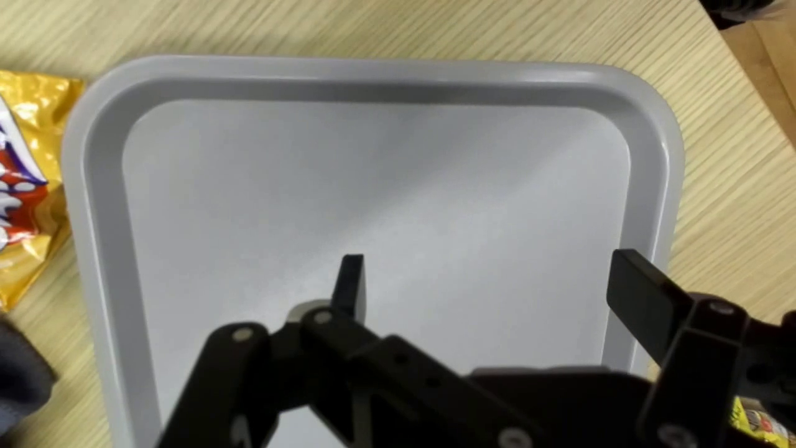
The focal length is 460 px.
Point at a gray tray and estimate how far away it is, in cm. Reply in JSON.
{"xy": [479, 172], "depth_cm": 24.7}
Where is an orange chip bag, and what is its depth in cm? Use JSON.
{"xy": [37, 95], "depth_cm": 20.8}
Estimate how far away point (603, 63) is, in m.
0.237
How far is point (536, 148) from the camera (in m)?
0.245
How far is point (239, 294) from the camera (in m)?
0.258
